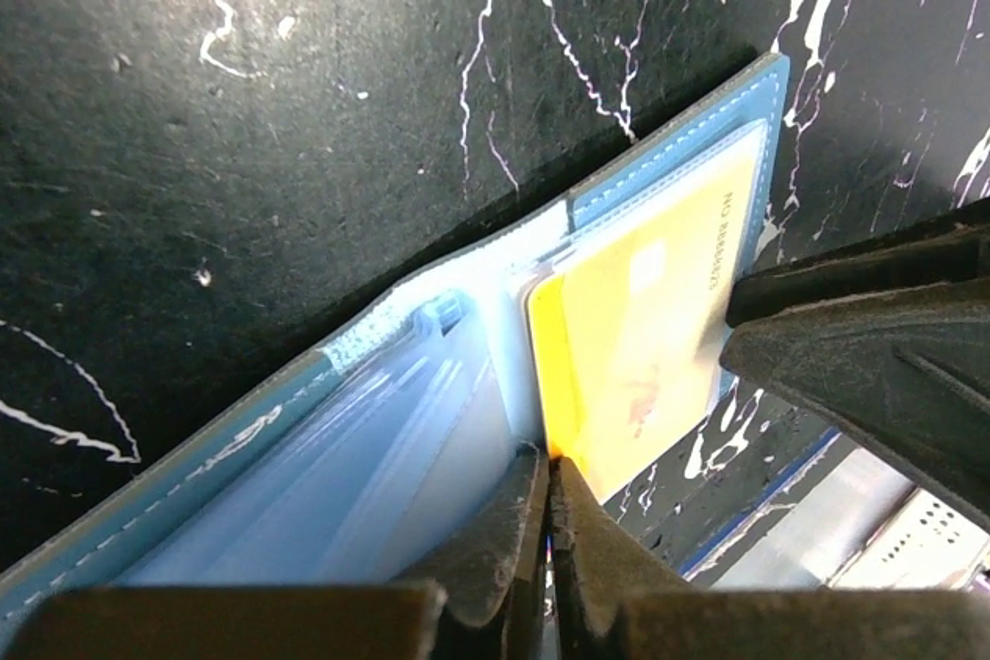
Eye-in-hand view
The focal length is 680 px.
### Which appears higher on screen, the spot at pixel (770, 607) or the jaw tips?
The jaw tips

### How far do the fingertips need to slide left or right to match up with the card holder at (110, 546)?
Left: 2.1in

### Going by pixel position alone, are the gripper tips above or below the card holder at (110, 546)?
Above

